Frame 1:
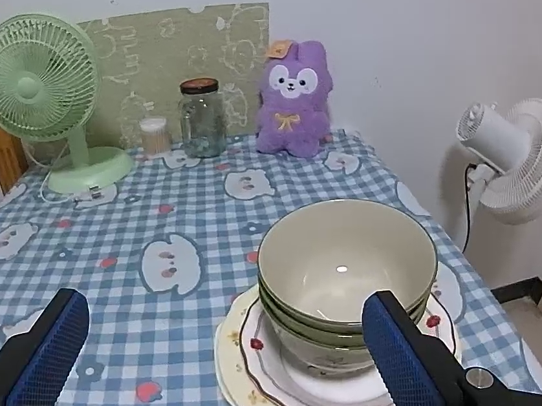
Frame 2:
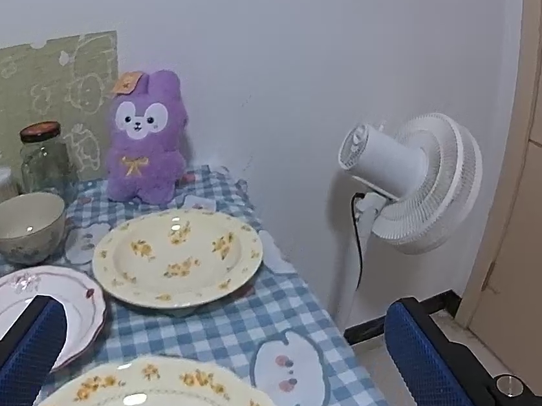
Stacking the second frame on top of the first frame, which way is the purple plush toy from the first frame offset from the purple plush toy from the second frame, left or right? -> Right
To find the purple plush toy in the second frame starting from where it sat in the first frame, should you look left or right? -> Left
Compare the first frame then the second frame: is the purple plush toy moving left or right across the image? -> Left
